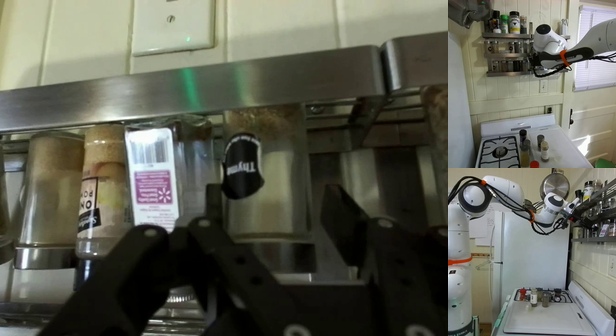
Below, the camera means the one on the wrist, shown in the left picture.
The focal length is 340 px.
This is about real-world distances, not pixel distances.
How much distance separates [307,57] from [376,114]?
0.047 meters

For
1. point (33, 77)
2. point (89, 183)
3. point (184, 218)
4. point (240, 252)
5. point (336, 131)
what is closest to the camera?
point (240, 252)

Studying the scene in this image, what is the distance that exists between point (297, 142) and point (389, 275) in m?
0.083

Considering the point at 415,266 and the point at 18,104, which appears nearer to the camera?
the point at 415,266

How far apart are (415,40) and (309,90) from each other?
0.161 feet

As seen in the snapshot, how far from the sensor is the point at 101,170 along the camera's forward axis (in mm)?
205

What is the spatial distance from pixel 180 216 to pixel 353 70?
0.110 metres

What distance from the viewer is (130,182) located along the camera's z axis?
19.1cm

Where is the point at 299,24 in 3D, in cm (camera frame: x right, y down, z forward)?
(5.6, -10.8, 26.0)

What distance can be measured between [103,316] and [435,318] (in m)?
0.074

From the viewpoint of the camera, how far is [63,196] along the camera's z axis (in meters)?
0.214

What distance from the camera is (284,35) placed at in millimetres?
260

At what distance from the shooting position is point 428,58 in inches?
5.93

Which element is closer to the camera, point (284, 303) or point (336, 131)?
point (284, 303)

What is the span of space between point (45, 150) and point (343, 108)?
18.7 centimetres

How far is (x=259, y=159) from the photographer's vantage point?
160 mm

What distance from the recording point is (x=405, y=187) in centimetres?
21.9

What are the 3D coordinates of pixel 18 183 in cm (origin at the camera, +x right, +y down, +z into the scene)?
(-16.6, 1.3, 27.1)

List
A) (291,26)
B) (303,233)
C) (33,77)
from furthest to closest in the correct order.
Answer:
1. (33,77)
2. (291,26)
3. (303,233)

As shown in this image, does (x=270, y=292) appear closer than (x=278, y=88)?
Yes

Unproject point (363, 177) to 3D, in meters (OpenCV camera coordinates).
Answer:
(0.089, 0.006, 0.225)

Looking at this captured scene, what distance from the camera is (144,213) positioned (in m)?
0.188

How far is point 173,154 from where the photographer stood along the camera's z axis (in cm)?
18.4
